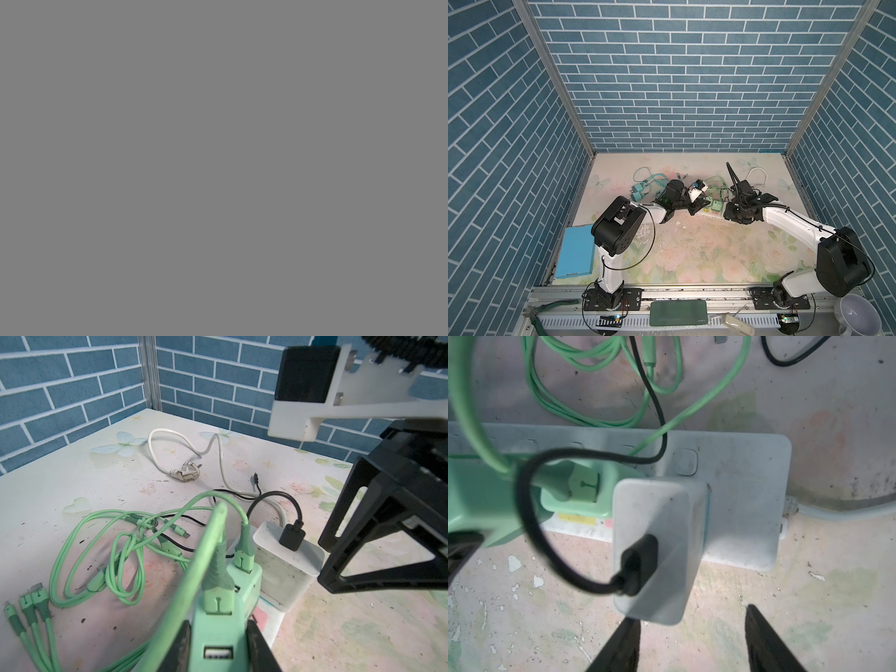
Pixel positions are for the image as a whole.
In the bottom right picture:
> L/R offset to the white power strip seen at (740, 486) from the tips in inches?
right 1.2 inches
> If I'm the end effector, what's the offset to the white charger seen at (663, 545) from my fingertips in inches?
left 0.3 inches, up 1.7 inches, back 0.2 inches
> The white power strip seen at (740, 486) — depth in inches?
4.6 inches
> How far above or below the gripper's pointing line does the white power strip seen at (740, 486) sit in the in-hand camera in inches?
up 1.6 inches
